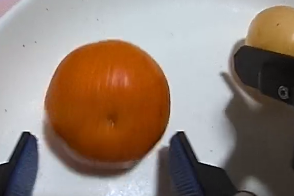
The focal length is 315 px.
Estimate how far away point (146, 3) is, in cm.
16.5
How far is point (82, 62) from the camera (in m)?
0.103
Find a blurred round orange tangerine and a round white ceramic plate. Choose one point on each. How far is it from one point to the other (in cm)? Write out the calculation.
Blurred round orange tangerine: pixel (106, 109), depth ≈ 9.5 cm
Round white ceramic plate: pixel (15, 53), depth ≈ 13.3 cm
Difference in the image plane ≈ 4.3 cm
Depth difference = 13.3 - 9.5 = 3.8 cm
Straight-line distance = √(difference in the image plane² + depth difference²) = √(4.3² + 3.8²) = 5.7 cm
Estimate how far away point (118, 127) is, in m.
0.096
